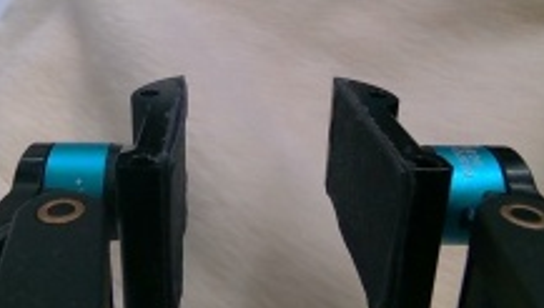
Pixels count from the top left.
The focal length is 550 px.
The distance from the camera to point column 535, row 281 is 6.4cm.
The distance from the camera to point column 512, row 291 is 6.6cm.
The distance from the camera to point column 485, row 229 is 7.4cm.
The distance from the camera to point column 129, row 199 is 7.5cm.
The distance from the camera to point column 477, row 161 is 8.4cm.
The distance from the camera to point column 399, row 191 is 7.9cm.
